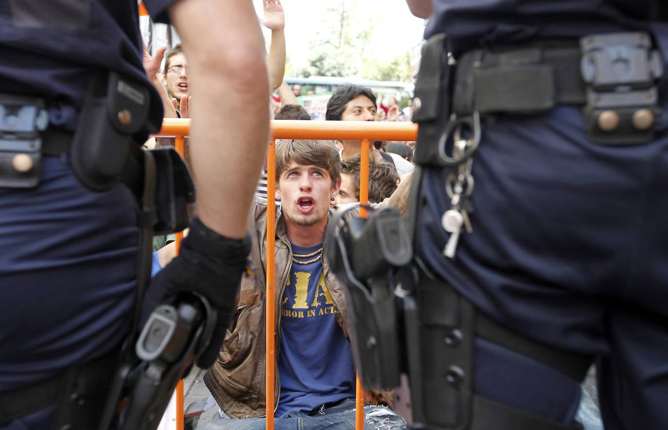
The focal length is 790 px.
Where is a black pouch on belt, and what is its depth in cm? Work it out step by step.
Location: (431, 99)
Edges: (425, 165), (437, 35)
Size in the image = √((437 − 425)² + (165 − 35)²) = 131 px
Actual size ≈ 15.7 cm
Depth = focal length × actual size ÷ size in the image = 790 × 15.7 ÷ 131 = 94.7 cm
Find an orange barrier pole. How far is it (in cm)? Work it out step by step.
Location: (316, 130)
Edges: (154, 134), (417, 132)
Size in the image = √((417 − 154)² + (134 − 132)²) = 263 px
Actual size ≈ 57.1 cm
Depth = focal length × actual size ÷ size in the image = 790 × 57.1 ÷ 263 = 171.5 cm
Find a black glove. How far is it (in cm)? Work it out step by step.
Location: (203, 278)
Edges: (197, 365), (212, 230)
Size in the image = √((212 − 197)² + (365 − 230)²) = 136 px
Actual size ≈ 18.2 cm
Depth = focal length × actual size ÷ size in the image = 790 × 18.2 ÷ 136 = 105.7 cm
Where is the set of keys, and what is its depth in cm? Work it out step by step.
Location: (458, 201)
Edges: (451, 257), (465, 141)
Size in the image = √((465 − 451)² + (257 − 141)²) = 117 px
Actual size ≈ 13.5 cm
Depth = focal length × actual size ÷ size in the image = 790 × 13.5 ÷ 117 = 91.2 cm
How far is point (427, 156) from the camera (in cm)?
95.6
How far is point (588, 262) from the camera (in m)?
0.87
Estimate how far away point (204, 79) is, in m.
1.01
